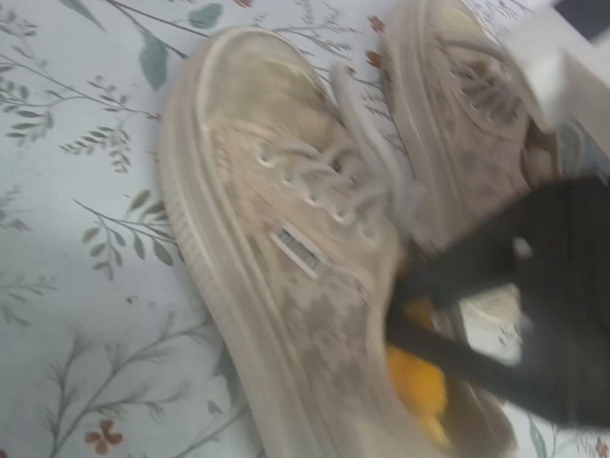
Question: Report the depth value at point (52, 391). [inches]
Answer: ~6.9in

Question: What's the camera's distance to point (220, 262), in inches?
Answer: ~7.4in

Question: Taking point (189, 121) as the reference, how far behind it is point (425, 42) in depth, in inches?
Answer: ~3.8in

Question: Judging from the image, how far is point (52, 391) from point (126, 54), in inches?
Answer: ~6.5in

